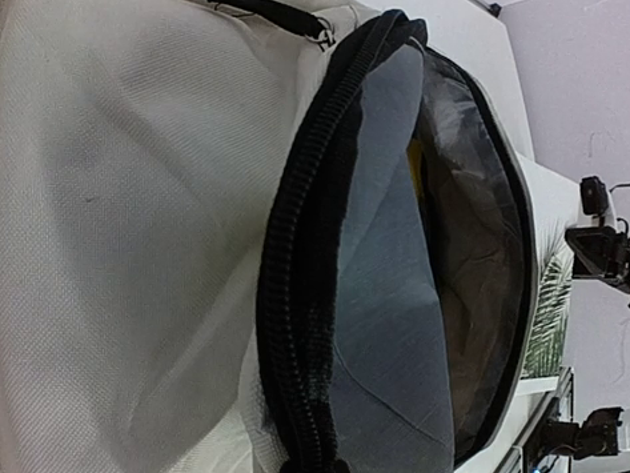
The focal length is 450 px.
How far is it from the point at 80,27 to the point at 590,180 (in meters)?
0.641

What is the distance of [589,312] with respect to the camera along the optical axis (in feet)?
2.527

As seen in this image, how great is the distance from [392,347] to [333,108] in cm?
8.5

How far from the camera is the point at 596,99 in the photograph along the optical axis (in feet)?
2.291

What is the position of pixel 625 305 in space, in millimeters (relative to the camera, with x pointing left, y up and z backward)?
(-591, -129, -719)

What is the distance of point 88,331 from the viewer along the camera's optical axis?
112mm

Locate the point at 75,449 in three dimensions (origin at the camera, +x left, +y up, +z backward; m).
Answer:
(0.065, -0.057, -0.102)

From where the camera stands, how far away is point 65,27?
11.7cm

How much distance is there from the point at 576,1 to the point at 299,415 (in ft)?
2.982

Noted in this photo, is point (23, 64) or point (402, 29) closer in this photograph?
point (23, 64)

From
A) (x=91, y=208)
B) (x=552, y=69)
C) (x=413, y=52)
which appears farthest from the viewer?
(x=552, y=69)

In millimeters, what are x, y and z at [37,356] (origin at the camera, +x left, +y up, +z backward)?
(72, -31, -101)

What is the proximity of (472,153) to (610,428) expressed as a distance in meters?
0.574

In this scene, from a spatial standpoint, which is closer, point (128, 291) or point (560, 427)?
point (128, 291)

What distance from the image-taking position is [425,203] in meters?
0.349

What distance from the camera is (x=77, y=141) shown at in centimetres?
11.7

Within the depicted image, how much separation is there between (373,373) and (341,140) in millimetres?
76

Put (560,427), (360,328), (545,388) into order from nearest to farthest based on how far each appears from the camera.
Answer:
(360,328)
(545,388)
(560,427)

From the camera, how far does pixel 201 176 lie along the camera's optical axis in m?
0.147

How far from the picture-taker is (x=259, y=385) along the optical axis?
0.085 metres

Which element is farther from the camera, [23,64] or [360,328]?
[360,328]

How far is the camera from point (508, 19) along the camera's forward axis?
0.777m

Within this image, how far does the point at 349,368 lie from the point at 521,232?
0.763 ft
